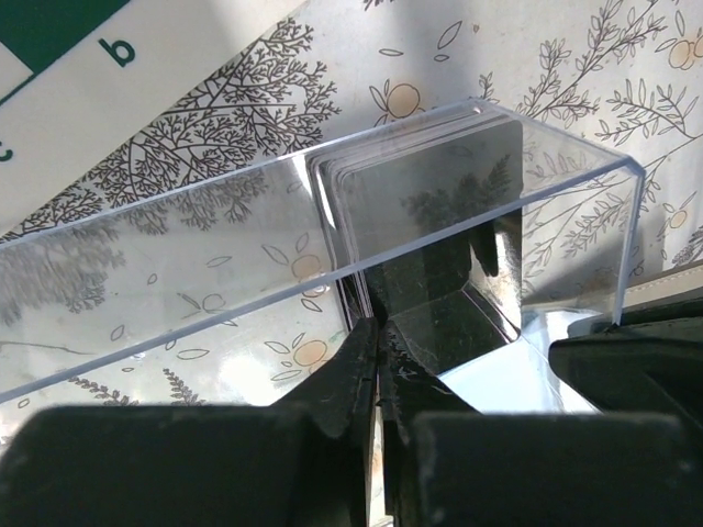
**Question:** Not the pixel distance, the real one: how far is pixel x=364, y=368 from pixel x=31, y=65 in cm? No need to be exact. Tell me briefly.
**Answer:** Measured point to point, pixel x=364, y=368 and pixel x=31, y=65 are 10 centimetres apart.

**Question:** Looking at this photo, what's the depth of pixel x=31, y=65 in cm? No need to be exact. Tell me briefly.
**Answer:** From where the picture was taken, pixel x=31, y=65 is about 11 centimetres away.

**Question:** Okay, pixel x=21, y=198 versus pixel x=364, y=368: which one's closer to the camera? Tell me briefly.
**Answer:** Between pixel x=21, y=198 and pixel x=364, y=368, the lens is nearest to pixel x=364, y=368.

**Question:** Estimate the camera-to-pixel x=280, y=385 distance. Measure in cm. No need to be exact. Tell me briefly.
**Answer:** Looking through the camera, pixel x=280, y=385 is about 18 centimetres away.

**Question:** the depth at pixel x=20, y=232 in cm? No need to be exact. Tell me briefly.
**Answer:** Looking through the camera, pixel x=20, y=232 is about 13 centimetres away.

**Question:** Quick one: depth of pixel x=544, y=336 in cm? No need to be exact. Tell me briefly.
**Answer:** The depth of pixel x=544, y=336 is 20 centimetres.

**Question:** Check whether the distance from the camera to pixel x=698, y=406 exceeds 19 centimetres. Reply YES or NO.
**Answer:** NO

